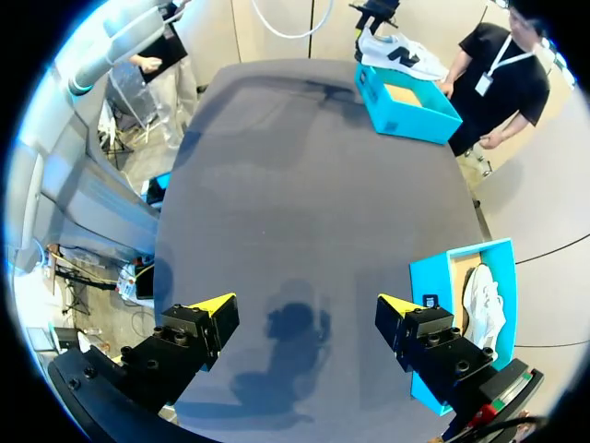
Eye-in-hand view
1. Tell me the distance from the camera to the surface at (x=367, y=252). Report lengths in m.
0.423 metres
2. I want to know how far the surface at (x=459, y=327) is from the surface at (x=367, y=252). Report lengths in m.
0.367 metres
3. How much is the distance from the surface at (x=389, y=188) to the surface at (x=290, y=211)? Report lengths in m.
0.267 metres
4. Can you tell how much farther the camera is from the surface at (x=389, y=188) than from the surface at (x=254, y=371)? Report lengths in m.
0.151 metres
